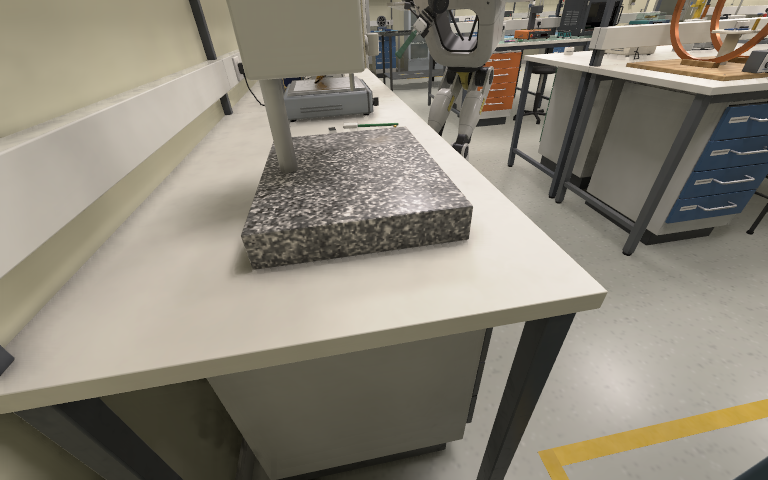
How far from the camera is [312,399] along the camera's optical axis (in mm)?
703

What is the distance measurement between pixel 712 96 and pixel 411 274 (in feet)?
5.552

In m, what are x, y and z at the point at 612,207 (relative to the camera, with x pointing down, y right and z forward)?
(-0.206, 1.451, 2.032)

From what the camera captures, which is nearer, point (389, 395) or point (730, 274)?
point (389, 395)

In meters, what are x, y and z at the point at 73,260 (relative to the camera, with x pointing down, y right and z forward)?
(0.030, -0.453, 0.467)

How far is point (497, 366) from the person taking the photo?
1.257 m

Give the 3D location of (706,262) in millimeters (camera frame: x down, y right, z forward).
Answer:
(120, 1714, 1701)

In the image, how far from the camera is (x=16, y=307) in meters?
0.379

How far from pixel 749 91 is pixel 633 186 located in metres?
0.622

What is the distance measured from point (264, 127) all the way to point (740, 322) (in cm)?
208.7

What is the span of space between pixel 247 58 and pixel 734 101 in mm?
1948

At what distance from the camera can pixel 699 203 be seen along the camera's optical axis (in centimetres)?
164.1

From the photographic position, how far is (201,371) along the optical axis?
0.341 m

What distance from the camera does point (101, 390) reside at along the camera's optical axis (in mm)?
331

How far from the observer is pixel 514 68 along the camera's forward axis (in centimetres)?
351.6

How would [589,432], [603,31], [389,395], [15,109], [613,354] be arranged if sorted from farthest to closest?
[603,31]
[613,354]
[589,432]
[389,395]
[15,109]

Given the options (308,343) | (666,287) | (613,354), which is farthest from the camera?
(666,287)

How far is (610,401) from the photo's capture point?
1127mm

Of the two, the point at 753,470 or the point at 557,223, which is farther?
the point at 557,223

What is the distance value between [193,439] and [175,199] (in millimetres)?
532

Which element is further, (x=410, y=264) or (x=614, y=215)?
(x=614, y=215)

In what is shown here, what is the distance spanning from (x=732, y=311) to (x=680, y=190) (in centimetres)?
59.5

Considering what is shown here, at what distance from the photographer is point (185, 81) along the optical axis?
81.0 centimetres
